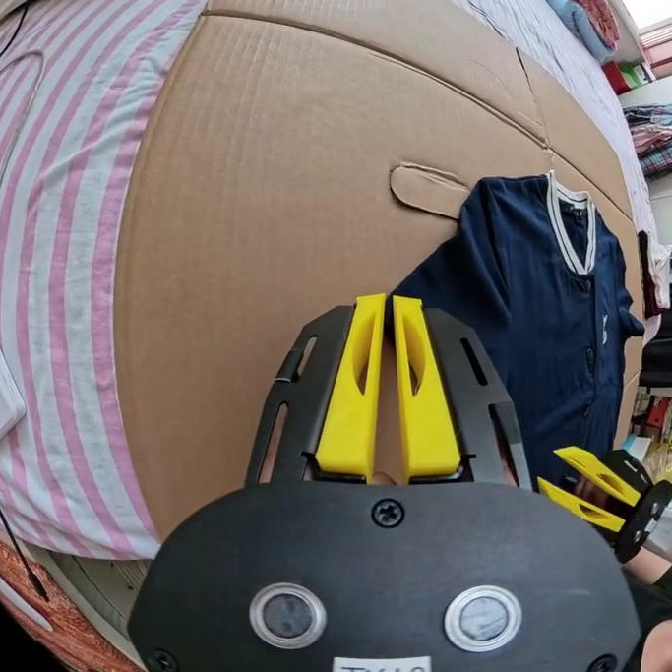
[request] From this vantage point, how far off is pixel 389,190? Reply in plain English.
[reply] The depth is 10.7 inches.
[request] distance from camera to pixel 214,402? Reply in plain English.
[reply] It's about 9.1 inches away.
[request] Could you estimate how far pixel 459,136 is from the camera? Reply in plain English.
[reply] Maybe 11.9 inches.
